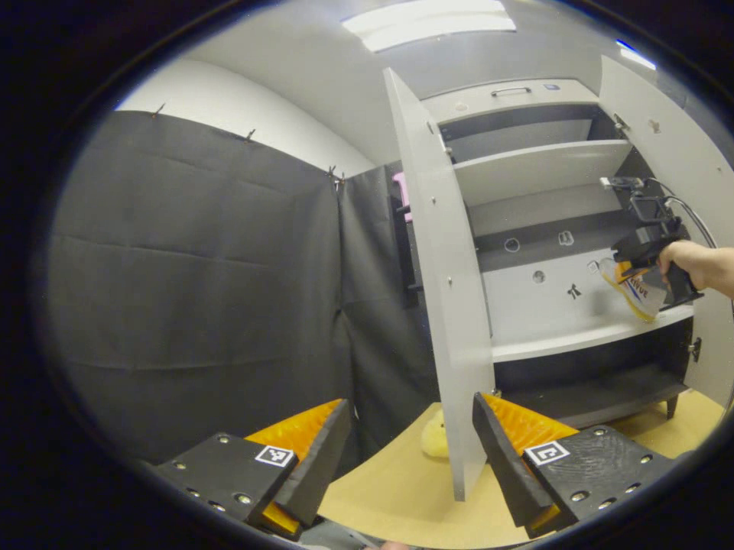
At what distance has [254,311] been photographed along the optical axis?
800 millimetres

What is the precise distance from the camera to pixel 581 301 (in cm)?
45.6

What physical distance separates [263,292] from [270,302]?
5.2 cm

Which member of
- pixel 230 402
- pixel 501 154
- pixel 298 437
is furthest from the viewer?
pixel 230 402

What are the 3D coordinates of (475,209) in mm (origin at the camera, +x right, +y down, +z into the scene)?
(326, -232, 674)

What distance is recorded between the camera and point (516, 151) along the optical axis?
0.403 meters

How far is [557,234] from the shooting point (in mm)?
515

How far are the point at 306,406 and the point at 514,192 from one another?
110.5cm

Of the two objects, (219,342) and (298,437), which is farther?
(219,342)

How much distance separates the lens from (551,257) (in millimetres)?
523

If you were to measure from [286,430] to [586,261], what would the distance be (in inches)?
28.80

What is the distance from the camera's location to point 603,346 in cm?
37.6

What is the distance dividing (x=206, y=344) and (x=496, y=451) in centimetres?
80.4

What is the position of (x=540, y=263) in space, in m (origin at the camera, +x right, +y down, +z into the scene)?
(0.467, -0.037, 0.541)

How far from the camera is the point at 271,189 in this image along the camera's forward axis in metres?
0.997

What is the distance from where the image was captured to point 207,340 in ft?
2.061

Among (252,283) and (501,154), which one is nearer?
(501,154)
